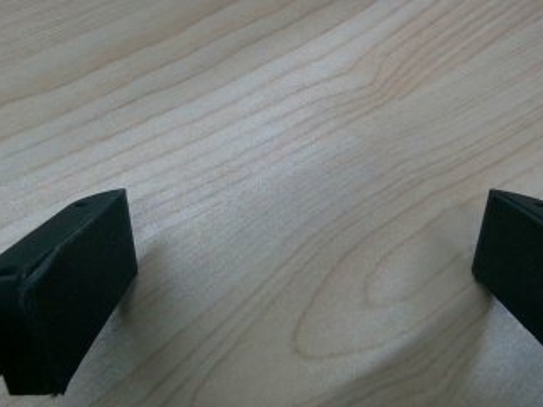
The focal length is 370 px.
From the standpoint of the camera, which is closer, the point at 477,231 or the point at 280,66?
the point at 477,231

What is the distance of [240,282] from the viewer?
0.097 m

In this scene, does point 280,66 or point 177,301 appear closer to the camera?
point 177,301

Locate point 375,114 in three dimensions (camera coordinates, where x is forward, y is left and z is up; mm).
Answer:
(121, -35, 29)

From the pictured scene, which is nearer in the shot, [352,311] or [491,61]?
[352,311]

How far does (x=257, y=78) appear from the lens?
12.6cm

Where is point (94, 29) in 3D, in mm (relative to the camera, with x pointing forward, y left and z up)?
(133, 65, 64)

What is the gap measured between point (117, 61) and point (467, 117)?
12.1 centimetres

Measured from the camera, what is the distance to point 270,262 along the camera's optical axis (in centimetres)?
9.9

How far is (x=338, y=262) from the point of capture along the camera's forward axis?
10.0 centimetres

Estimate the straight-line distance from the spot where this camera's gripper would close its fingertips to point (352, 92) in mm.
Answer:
49

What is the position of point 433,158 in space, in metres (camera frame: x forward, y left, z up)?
(0.115, -0.051, 0.014)

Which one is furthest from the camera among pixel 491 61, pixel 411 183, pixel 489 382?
pixel 491 61

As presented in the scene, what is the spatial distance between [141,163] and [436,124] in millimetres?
95

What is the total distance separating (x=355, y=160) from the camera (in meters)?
0.113

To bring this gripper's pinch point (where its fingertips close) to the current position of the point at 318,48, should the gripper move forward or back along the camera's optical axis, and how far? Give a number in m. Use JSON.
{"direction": "forward", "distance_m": 0.021}

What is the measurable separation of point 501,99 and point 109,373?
0.478ft

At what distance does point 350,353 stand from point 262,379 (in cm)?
2.2

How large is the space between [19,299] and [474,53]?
155mm

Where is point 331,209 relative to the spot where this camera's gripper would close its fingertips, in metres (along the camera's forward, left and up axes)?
(-0.006, -0.006, 0.005)

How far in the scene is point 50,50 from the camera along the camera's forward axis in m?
0.129

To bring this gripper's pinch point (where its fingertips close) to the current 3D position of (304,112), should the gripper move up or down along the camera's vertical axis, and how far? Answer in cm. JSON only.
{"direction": "up", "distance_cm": 3.6}

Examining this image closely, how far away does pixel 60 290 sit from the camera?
0.202 feet

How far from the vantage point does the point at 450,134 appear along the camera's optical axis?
0.389ft

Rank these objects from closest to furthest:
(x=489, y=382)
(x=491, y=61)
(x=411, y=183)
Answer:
(x=489, y=382) → (x=411, y=183) → (x=491, y=61)

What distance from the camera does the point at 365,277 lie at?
98mm

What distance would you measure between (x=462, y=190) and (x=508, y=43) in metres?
0.071
